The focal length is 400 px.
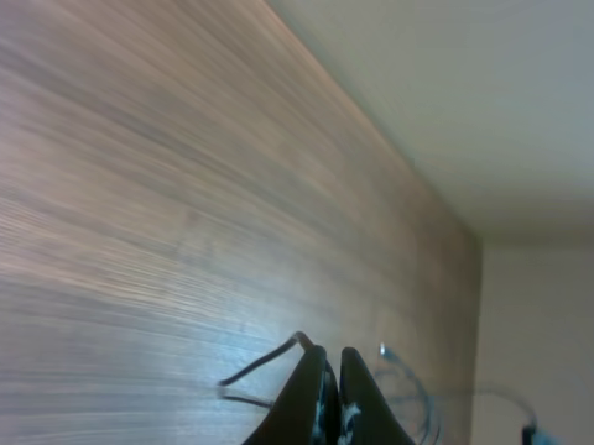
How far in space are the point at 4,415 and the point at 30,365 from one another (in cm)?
3.3

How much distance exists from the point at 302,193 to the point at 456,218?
1.889 ft

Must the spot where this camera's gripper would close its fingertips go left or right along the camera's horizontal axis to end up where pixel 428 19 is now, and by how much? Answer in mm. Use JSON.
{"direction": "right", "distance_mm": 150}

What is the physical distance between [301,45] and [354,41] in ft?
0.234

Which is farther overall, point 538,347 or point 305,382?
point 538,347

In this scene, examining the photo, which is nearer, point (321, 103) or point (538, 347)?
point (321, 103)

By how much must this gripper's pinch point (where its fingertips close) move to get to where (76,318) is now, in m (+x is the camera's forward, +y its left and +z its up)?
(0.226, 0.176, -0.039)

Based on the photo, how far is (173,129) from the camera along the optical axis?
0.392 meters

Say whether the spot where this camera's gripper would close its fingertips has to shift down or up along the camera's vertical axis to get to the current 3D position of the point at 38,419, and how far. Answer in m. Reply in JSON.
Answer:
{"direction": "down", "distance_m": 0.106}

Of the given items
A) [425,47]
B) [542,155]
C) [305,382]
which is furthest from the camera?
[542,155]

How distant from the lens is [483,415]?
0.981 metres

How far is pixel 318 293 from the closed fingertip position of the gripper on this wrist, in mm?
452

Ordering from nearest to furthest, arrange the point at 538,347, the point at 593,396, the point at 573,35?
the point at 573,35 < the point at 593,396 < the point at 538,347

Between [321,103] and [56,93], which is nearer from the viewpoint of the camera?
[56,93]

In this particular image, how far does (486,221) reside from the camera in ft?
3.149

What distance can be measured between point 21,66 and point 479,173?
72.3 cm

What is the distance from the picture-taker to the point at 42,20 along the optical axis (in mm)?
314

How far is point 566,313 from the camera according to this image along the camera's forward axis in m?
0.952

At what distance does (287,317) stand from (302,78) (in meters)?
0.311

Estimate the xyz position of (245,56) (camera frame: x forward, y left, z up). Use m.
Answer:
(0.463, 0.057, 0.189)

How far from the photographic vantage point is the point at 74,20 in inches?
13.01

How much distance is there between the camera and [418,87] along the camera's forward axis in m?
0.581

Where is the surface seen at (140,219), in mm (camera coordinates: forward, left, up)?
(363, 135, 3)

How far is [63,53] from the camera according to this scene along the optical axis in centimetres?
32.4

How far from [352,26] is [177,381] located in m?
0.456

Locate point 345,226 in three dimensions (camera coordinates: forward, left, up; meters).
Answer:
(0.597, -0.074, -0.006)

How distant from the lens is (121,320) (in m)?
0.347
